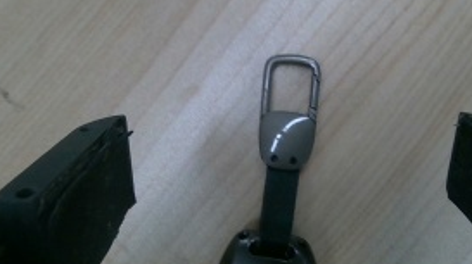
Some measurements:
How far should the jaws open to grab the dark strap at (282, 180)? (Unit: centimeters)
1.1 centimeters
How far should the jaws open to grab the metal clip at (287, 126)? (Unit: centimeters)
2.0 centimeters
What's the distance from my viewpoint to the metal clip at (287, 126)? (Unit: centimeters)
13.8 centimeters
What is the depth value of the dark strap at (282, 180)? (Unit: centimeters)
13.8 centimeters
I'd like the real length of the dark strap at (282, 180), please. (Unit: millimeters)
31 millimeters
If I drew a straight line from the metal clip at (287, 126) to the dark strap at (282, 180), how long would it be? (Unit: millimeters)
20 millimeters
